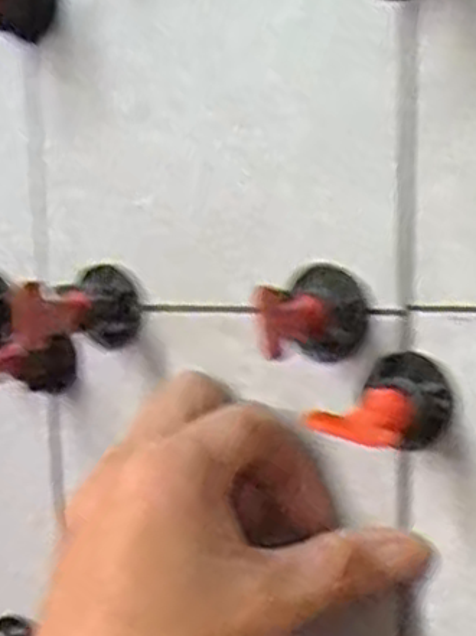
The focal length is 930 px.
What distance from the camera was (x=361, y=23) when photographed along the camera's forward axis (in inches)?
12.04

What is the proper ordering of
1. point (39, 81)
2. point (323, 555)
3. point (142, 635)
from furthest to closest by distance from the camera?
point (39, 81) → point (323, 555) → point (142, 635)

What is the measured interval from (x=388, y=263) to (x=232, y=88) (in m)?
0.085

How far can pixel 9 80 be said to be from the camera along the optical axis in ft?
1.227

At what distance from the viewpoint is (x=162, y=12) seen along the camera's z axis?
34.4cm

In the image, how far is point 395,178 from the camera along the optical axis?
1.000 feet

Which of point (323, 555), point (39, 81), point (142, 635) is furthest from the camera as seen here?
point (39, 81)

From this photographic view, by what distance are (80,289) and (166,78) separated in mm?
82

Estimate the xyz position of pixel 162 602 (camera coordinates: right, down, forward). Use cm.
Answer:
(-2.2, 8.2, 26.1)

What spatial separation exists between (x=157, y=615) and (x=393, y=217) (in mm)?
147

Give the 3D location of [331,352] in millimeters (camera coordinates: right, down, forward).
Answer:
(32, 12, 318)

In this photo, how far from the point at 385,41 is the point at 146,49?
0.300ft

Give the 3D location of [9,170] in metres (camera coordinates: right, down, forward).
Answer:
(-0.092, -0.058, 0.386)

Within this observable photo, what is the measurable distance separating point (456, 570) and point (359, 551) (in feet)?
0.112

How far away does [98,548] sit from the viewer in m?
0.272

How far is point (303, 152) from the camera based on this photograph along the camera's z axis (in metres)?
0.323

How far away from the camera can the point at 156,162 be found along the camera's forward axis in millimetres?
349

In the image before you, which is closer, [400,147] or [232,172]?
[400,147]

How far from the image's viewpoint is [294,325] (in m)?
0.291

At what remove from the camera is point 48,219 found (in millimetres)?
374

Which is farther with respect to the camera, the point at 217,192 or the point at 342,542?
the point at 217,192

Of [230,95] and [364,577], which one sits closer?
[364,577]

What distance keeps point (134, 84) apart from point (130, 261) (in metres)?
0.064
